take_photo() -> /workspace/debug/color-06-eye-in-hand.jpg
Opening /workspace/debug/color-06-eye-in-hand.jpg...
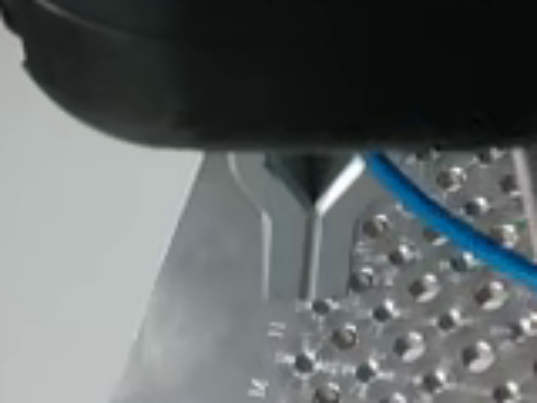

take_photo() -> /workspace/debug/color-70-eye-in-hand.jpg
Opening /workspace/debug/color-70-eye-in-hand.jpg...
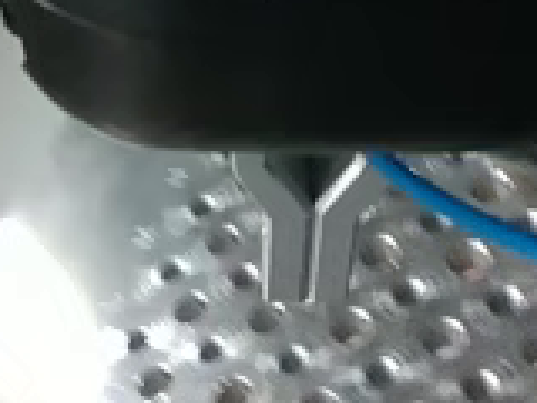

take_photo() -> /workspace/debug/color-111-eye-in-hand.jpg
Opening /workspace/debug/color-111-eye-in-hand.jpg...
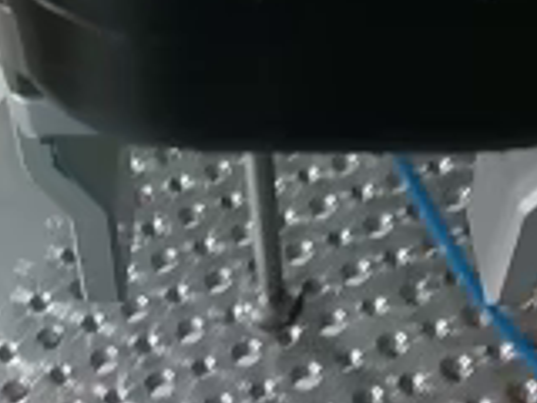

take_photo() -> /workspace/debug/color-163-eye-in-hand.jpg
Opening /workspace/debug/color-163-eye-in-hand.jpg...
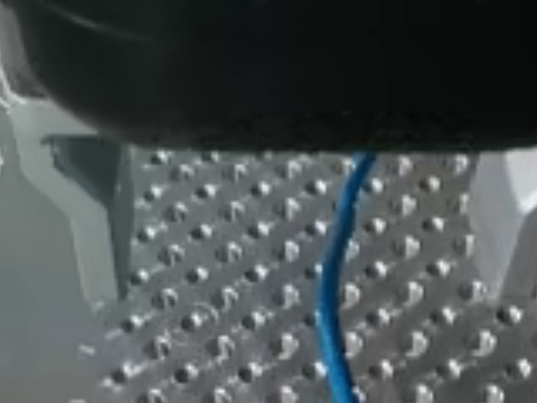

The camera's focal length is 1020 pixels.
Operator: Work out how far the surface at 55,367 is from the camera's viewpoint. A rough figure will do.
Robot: 13 inches
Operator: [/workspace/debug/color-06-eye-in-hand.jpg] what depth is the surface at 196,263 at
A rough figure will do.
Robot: 13 inches
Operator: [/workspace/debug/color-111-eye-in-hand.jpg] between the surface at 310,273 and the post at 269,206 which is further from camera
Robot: the surface at 310,273
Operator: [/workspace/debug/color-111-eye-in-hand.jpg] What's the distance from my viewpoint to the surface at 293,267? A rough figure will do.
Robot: 13 inches
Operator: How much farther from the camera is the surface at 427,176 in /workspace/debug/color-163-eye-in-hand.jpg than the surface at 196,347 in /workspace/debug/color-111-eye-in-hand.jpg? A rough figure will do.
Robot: 2 inches
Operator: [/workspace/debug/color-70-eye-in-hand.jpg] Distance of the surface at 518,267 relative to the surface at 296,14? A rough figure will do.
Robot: 5 inches
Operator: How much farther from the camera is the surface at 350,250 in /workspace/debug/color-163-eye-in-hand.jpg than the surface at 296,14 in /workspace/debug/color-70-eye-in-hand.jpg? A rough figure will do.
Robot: 10 inches
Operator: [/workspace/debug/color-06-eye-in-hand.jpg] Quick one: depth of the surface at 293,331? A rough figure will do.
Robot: 12 inches
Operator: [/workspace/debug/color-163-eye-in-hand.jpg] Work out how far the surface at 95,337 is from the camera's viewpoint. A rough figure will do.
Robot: 13 inches
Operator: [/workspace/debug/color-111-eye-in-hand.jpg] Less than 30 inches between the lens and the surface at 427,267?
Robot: yes
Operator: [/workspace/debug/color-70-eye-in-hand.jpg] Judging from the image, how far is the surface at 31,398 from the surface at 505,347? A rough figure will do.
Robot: 4 inches
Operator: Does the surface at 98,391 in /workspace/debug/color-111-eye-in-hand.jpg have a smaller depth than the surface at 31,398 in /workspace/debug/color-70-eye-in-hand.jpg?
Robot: no
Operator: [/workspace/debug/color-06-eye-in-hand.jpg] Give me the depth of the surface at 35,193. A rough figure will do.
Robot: 55 inches
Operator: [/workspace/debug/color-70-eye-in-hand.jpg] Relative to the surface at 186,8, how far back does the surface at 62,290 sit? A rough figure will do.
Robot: 7 inches
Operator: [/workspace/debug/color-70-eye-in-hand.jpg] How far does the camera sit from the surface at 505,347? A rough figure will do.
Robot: 8 inches
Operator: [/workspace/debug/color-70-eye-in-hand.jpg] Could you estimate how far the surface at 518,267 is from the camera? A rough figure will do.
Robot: 8 inches
